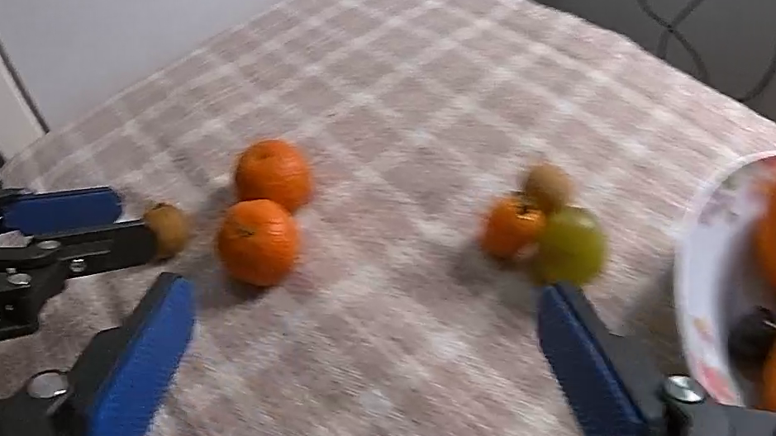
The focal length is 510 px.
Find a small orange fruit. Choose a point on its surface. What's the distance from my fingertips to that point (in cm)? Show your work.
Where the fingertips would meet: pixel (365, 287), depth: about 12.9 cm
Small orange fruit: pixel (259, 235), depth: about 21.0 cm
Ahead = object depth - fingertip depth = 21.0 - 12.9 = 8.1 cm
Right of the fingertips: about -4.4 cm
Down from the fingertips: about 0.1 cm
Straight-line distance = sqrt(ahead^2 + right^2 + down^2) = sqrt(8.1^2 + (-4.4)^2 + 0.1^2) = 9.2 cm
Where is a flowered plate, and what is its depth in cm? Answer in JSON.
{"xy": [718, 283], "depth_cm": 17.2}
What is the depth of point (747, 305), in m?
0.171
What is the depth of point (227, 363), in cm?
19.7
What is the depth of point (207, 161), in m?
0.288
